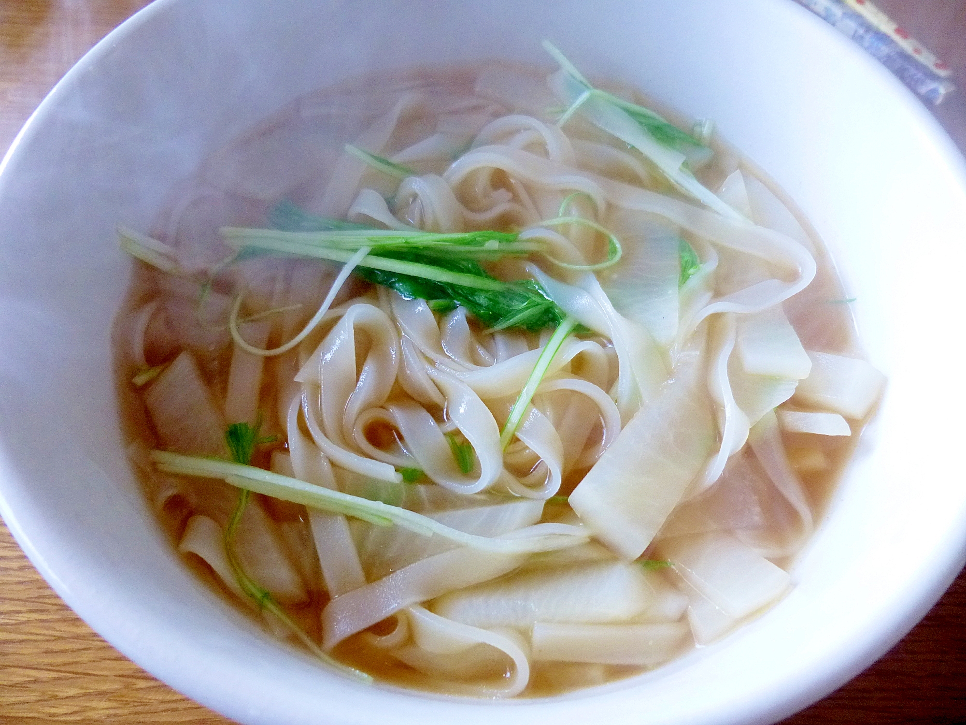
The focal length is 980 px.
Q1. How long is the green leafy herb at (351, 504) physically?
A1. Approx. 0.078 m

Q2. What distance separates the thin green stem at (535, 380) from the camera?
A2. Approx. 0.182 m

Q3. Which is nearer to us in this shot, the flat rice noodle at (666, 210) or the white vegetable slice at (551, 596)?
A3. The white vegetable slice

